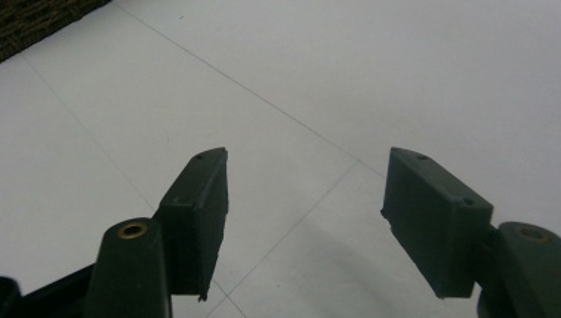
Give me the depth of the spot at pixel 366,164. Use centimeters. 16.7 cm
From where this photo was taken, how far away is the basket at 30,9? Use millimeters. 265 mm
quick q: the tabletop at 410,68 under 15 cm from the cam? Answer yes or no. No
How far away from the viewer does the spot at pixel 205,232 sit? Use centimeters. 7.5 cm
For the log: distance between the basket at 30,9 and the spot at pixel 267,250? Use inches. 11.3 in
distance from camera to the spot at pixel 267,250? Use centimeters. 14.9 cm
